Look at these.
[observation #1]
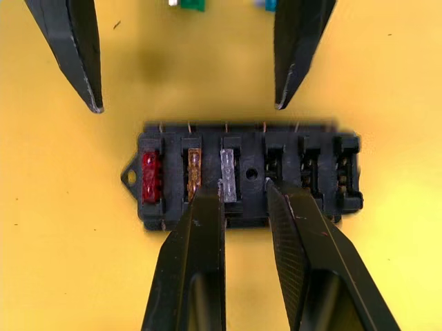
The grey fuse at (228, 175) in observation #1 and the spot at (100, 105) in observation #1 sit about 58mm from each other.
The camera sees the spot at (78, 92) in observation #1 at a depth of 96mm.
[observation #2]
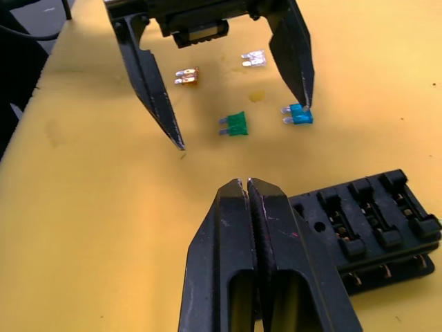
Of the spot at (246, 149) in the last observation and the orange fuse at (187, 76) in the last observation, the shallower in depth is the spot at (246, 149) in the last observation.
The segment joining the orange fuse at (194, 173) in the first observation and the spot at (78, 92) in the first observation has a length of 53mm.
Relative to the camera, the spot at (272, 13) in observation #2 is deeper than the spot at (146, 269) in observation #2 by 21mm.
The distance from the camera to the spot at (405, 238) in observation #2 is 111mm.
